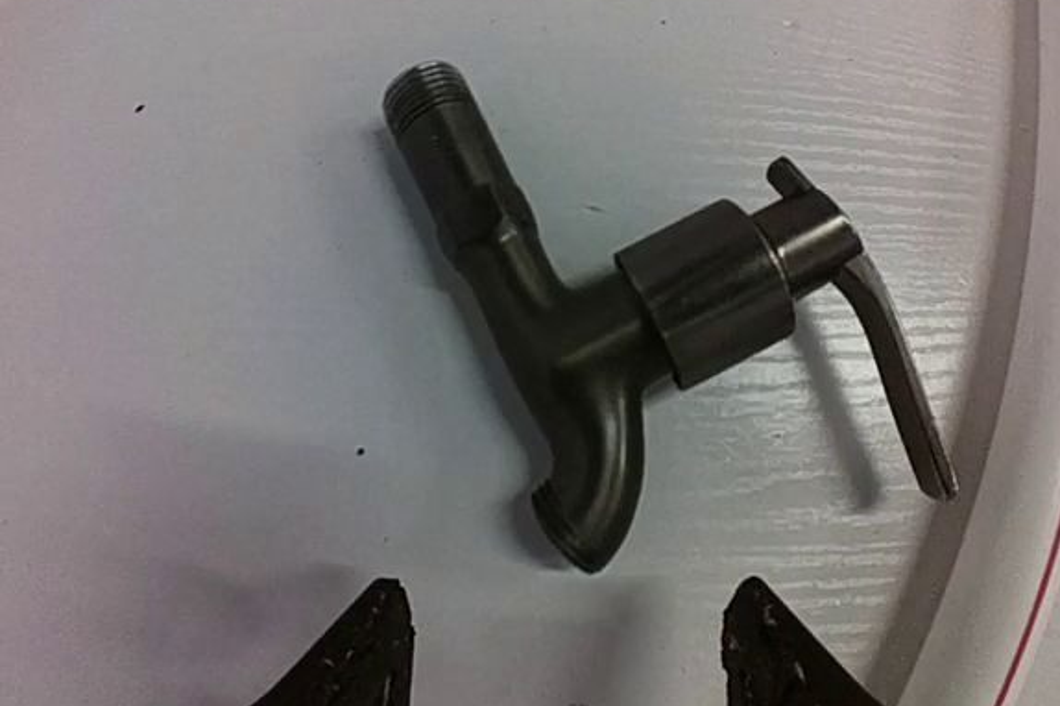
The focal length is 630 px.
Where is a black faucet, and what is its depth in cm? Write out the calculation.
Position in the image: (628, 326)
Edge pixels: (499, 352), (847, 218)
Size in pixels = √((847 − 499)² + (352 − 218)²) = 373 px
Real size ≈ 7.2 cm
Distance from the camera = focal length × real size ÷ size in pixels = 630 × 7.2 ÷ 373 = 12.2 cm
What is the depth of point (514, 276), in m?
0.120
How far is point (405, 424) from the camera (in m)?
0.128
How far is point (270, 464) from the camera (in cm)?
12.5
